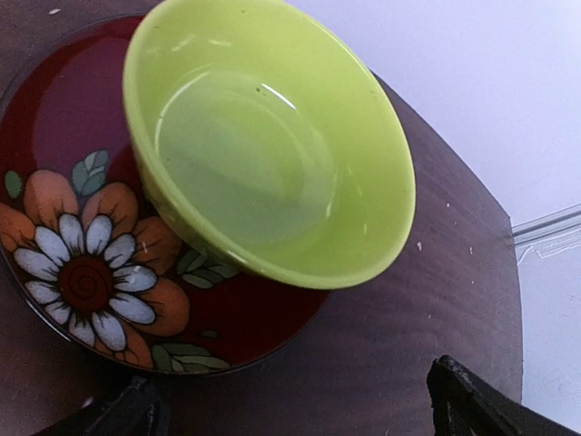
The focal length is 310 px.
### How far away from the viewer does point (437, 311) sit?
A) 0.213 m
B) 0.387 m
A) 0.213 m

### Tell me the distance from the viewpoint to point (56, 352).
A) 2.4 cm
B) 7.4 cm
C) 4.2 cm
B) 7.4 cm

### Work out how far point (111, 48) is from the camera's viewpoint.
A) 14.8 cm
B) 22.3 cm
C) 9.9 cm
C) 9.9 cm

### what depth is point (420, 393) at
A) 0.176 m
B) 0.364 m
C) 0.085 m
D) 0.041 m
A) 0.176 m

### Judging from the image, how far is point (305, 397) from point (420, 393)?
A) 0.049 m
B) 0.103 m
B) 0.103 m

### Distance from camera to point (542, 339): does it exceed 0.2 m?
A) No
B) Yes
B) Yes

